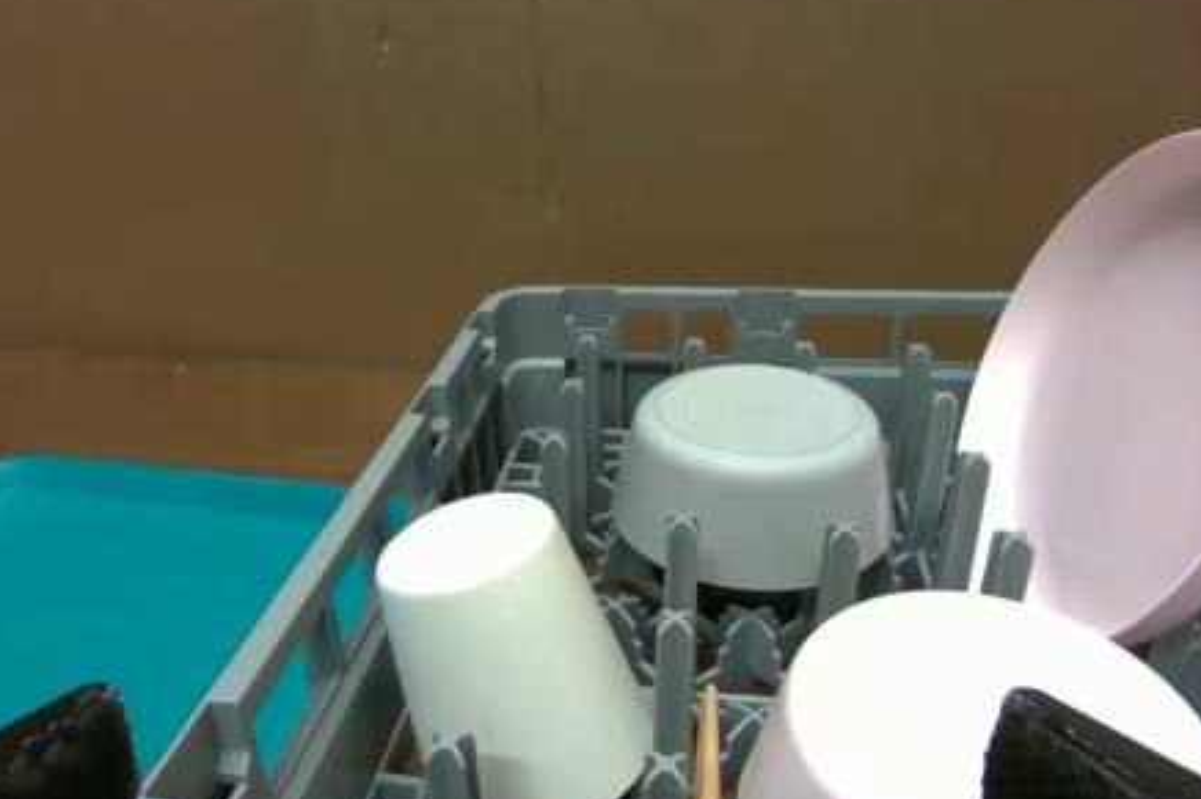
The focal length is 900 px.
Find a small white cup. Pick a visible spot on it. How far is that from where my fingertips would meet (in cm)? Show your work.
Where the fingertips would meet: at (554, 735), depth ≈ 9.5 cm
Small white cup: at (519, 676), depth ≈ 24.8 cm
Forward = object depth - fingertip depth = 24.8 - 9.5 = 15.3 cm
Right of the fingertips ≈ -1.0 cm
Down from the fingertips ≈ 4.0 cm
Distance = √(forward² + right² + down²) = √(15.3² + (-1.0)² + 4.0²) = 15.8 cm
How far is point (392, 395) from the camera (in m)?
0.634
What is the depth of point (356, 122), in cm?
60.2
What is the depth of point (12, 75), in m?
0.648
